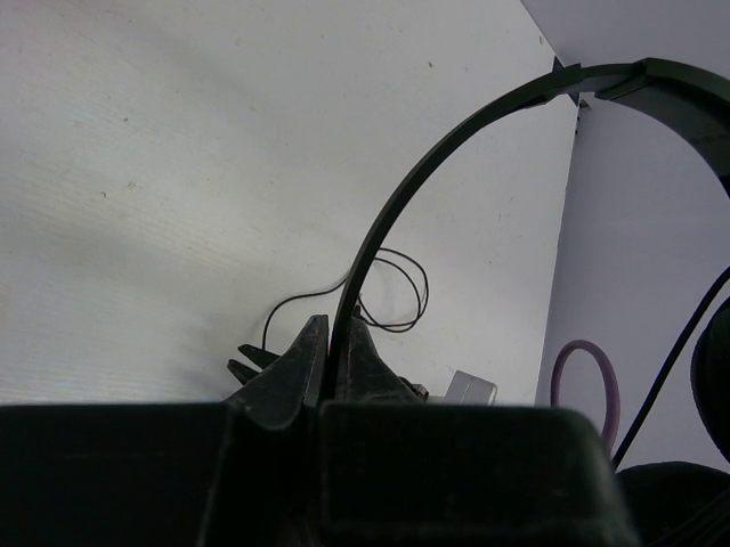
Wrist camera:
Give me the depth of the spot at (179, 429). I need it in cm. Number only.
3.3
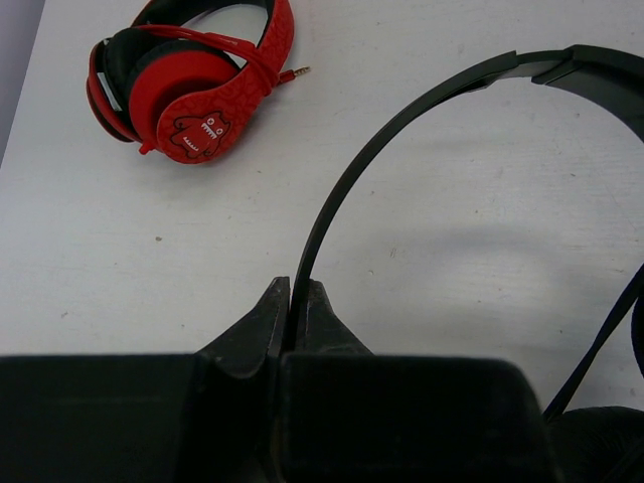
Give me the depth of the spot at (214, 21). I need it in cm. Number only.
36.7
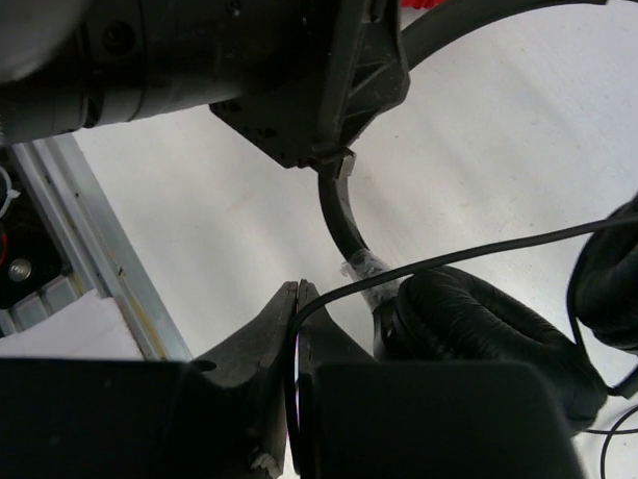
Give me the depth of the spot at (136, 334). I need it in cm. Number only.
34.6
